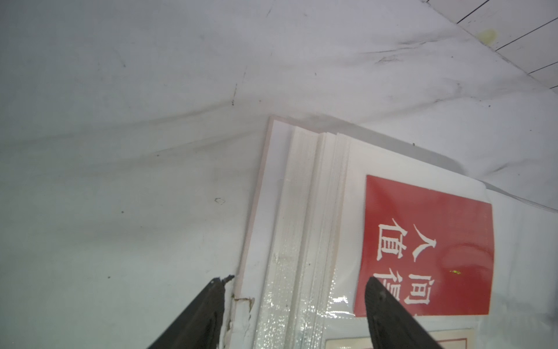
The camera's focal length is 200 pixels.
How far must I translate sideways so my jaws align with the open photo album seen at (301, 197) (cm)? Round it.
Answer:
Right: 1cm.
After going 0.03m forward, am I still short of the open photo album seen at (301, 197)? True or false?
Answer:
True.
